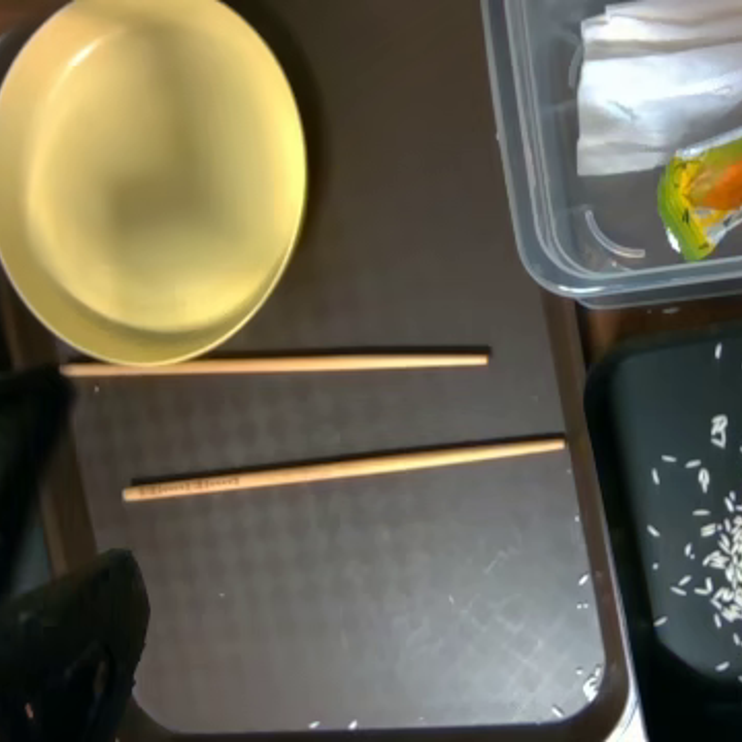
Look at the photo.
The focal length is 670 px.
Input: In which lateral direction, left or right, does the white napkin at 693,62 sit relative to the gripper?
Output: right
Input: In which lateral direction, left or right, does the wooden chopstick at 396,462 sit relative to the gripper?
Output: left
Input: In which lateral direction, left or right, does the snack wrapper at 730,174 sit relative to the gripper?
Output: right
Input: How far does the arm still need to advance before the fingertips are even with the snack wrapper at 730,174?
Output: approx. 7.6 inches
Input: What is the vertical displacement of the white napkin at 693,62 from the gripper axis in the tool frame?
Output: 2.8 inches up
